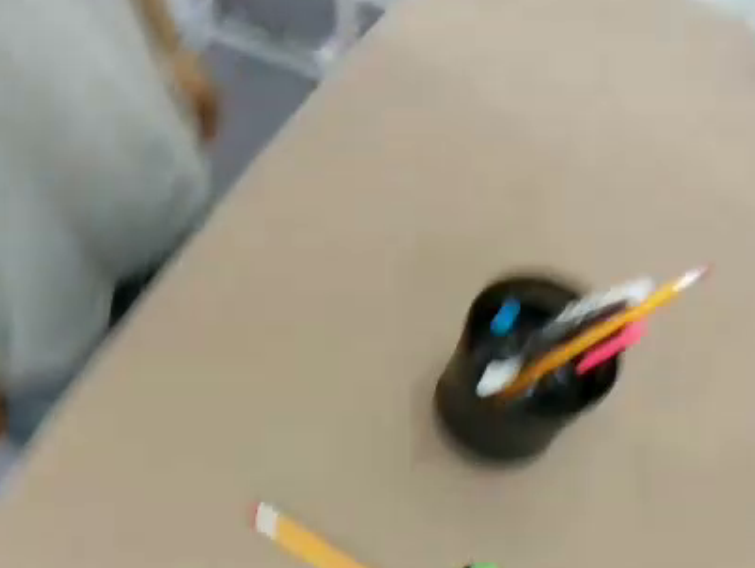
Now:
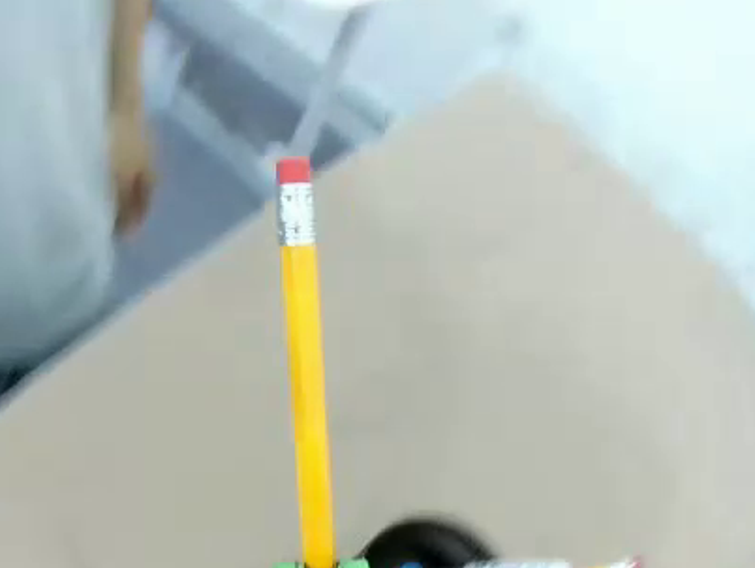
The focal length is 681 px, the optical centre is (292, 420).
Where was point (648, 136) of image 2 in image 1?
out of view
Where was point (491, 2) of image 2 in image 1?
out of view
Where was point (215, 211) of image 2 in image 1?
[290, 115]
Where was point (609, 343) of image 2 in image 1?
[667, 119]
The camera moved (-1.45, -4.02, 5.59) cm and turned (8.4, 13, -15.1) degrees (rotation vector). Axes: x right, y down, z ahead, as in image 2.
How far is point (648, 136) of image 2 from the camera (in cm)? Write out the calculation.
Same point in image 1: out of view, so can't triangulate
Depth by eye ≈ 138.2 cm
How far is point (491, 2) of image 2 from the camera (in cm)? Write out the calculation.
Same point in image 1: out of view, so can't triangulate
Depth by eye ≈ 142.3 cm
